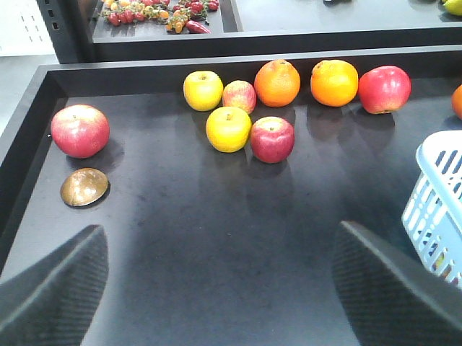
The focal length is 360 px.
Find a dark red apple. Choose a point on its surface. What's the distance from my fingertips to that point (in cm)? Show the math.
Where the fingertips would meet: pixel (222, 245), depth ≈ 12.0 cm
Dark red apple: pixel (384, 88), depth ≈ 66.8 cm
Ahead = object depth - fingertip depth = 66.8 - 12.0 = 54.8 cm
Right of the fingertips ≈ 30.0 cm
Down from the fingertips ≈ -15.7 cm
Straight-line distance = √(ahead² + right² + down²) = √(54.8² + 30.0² + (-15.7)²) = 64.4 cm
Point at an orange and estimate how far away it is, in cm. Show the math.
Position in the image: (276, 83)
Edge pixels: (260, 100), (293, 67)
Span in the image = √((293 - 260)² + (100 - 67)²) = 47 px
Actual span ≈ 9.0 cm
Distance = focal length × actual span / span in the image = 360 × 9.0 / 47 = 68.9 cm
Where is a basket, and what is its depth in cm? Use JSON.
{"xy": [432, 215], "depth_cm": 43.8}
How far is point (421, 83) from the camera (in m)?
0.805
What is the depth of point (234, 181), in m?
0.599
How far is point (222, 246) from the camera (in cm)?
51.0
